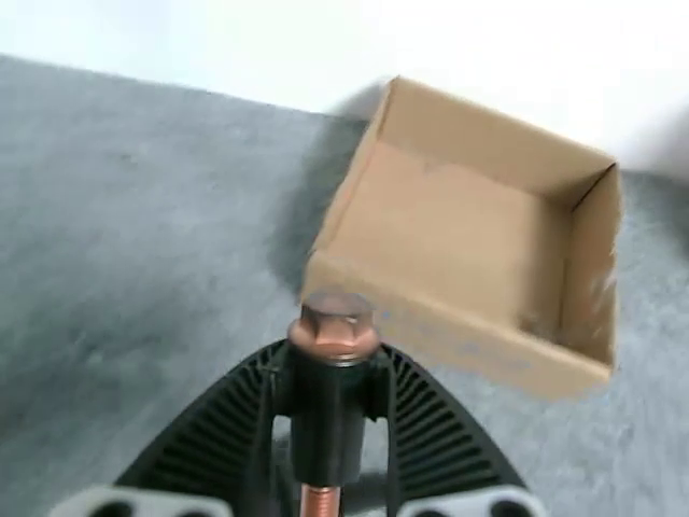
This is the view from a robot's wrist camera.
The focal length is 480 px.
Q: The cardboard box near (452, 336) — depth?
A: 9.9 inches
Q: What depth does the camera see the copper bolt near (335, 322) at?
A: 4.3 inches
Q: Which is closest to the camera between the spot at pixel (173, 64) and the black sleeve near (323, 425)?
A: The black sleeve near (323, 425)
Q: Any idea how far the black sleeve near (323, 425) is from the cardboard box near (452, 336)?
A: 5.9 inches
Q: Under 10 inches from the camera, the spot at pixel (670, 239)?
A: Nope
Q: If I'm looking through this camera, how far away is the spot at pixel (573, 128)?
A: 14.7 inches
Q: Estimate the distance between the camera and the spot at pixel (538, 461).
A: 10.1 inches
